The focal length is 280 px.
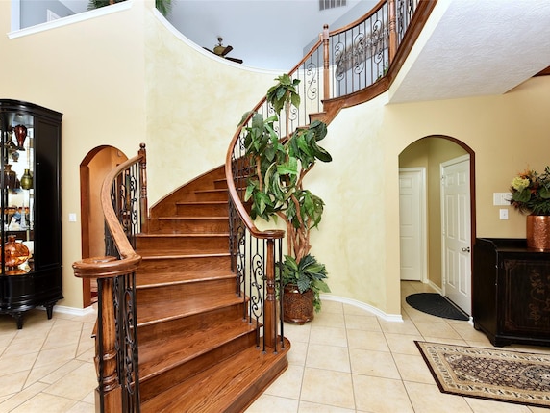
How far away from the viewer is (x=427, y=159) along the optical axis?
464 cm

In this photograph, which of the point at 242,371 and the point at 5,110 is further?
the point at 5,110

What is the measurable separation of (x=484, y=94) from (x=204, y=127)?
3.48m

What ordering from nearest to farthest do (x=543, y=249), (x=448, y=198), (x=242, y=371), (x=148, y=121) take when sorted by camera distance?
1. (x=242, y=371)
2. (x=543, y=249)
3. (x=148, y=121)
4. (x=448, y=198)

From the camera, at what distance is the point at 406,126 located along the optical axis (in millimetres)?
3209

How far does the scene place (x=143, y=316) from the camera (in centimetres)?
202

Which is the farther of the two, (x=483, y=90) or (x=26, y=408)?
(x=483, y=90)

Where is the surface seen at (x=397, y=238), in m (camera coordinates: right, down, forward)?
(1.40, 0.36, 3.24)

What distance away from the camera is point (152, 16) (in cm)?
332

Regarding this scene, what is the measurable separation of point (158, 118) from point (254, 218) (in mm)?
1742

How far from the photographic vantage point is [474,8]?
5.70 ft

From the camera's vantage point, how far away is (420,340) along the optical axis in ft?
9.14

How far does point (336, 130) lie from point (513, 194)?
6.76 feet

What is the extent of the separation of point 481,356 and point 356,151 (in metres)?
2.45

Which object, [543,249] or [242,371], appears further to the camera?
[543,249]

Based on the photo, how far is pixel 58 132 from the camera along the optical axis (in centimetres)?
341

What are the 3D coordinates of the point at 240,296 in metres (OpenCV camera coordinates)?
(-0.31, 0.81, 2.49)

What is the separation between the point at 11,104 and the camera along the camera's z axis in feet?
9.83

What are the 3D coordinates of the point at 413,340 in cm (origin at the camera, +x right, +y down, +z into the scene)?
(137, 132, 279)

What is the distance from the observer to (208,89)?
4.16m

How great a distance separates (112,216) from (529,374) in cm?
336

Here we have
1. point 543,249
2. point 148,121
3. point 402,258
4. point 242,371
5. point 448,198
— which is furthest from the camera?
point 402,258

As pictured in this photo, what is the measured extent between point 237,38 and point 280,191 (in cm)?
432
